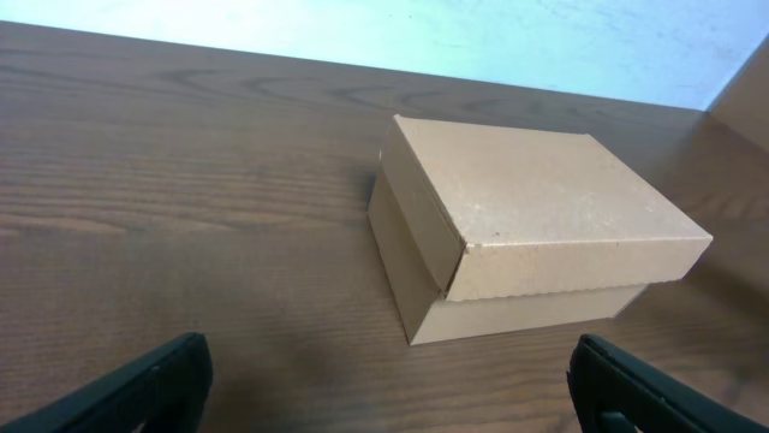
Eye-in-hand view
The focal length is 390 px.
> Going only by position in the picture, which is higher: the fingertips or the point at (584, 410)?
the fingertips
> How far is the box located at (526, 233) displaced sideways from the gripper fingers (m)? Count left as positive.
-0.077
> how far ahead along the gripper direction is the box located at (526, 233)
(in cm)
11.9
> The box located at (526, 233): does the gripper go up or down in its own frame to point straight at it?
down
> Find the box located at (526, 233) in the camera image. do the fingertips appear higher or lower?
lower
